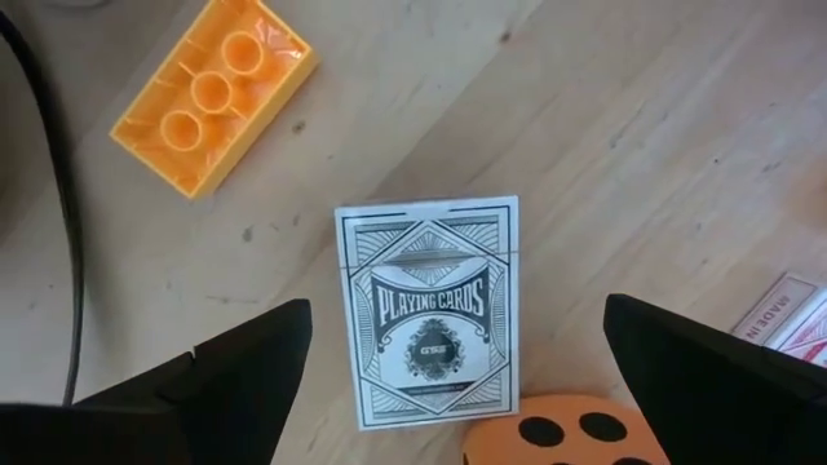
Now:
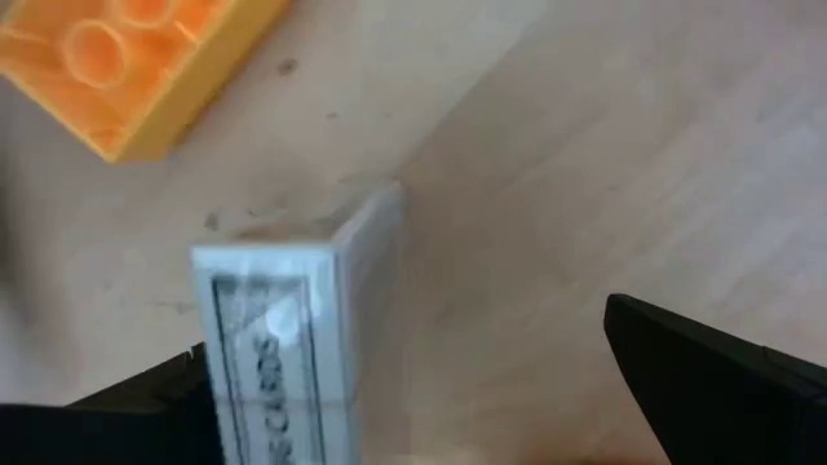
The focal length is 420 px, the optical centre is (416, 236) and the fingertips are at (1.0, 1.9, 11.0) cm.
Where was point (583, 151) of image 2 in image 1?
[504, 169]
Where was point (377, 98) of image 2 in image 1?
[361, 144]
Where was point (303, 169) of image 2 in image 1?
[310, 194]
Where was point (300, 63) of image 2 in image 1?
[306, 125]
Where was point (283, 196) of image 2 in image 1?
[296, 214]
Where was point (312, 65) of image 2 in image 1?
[314, 125]
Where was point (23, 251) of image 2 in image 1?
[107, 263]
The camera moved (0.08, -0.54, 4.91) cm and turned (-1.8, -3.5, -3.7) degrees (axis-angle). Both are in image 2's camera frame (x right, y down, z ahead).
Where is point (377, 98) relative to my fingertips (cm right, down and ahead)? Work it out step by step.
Same point in image 1: (361, 144)
Lens distortion: small
Corrected for the turn = (361, 144) rotated by (1.8, 3.5, 3.7) degrees = (393, 128)
Shift in y = 128 - 98 = 30 px
Pixels from centre = 128 - 236 = -108 px
Depth = (focal length × move down - pixels from centre × move ahead) / shift = (420 × (-0.54) - (-108) × 4.91) / 30 = (-226.8 - (-530.28)) / 30 = 303.48 / 30 = 10.1 cm
Right of the camera = (x - centre x) × depth / focal length = (377 - 416) × 10.1 / 420 = -0.9 cm
Down from the camera = (y - centre y) × depth / focal length = (98 - 236) × 10.1 / 420 = -3.3 cm
Offset = (right, down, depth) - fingertips = (-0.9, -3.3, 10.1) - (1.0, 1.9, 11.0) = (-1.9, -5.2, -0.9) cm
Between the fingers? no
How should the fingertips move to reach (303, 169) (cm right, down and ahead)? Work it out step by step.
Same point in image 1: (310, 194)
Lens distortion: small
Corrected for the turn = (310, 194) rotated by (1.8, 3.5, 3.7) degrees = (340, 175)
Shift in x = 340 - 303 = 37 px
Pixels from centre = 340 - 416 = -76 px
Depth = (focal length × move right - pixels from centre × move ahead) / shift = (420 × 0.08 - (-76) × 4.91) / 37 = (33.6 - (-373.16)) / 37 = 406.76 / 37 = 11.0 cm
Right of the camera = (x - centre x) × depth / focal length = (303 - 416) × 11.0 / 420 = -3.0 cm
Down from the camera = (y - centre y) × depth / focal length = (169 - 236) × 11.0 / 420 = -1.8 cm
Offset = (right, down, depth) - fingertips = (-3.0, -1.8, 11.0) - (1.0, 1.9, 11.0) = (-4.0, -3.7, 0.0) cm
Between the fingers? no
